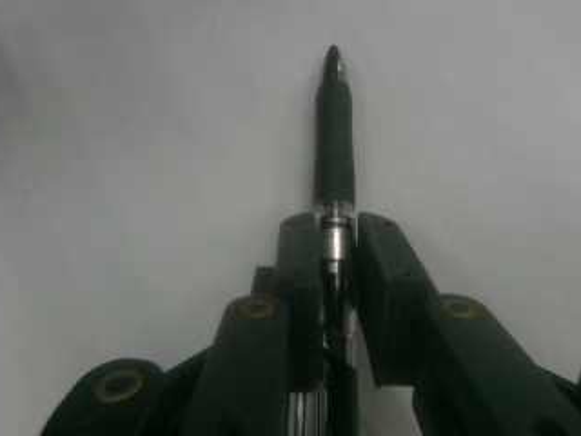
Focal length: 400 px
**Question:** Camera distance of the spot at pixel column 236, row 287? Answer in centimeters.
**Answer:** 11.4 cm

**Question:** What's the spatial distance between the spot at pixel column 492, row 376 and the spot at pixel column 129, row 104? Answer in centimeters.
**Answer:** 13.2 cm

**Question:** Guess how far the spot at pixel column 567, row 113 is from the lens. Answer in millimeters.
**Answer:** 122 mm

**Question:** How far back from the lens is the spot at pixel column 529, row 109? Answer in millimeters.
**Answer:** 123 mm

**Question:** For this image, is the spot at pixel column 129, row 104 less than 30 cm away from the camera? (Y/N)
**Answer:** Y

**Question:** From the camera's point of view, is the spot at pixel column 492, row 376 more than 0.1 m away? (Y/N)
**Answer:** N

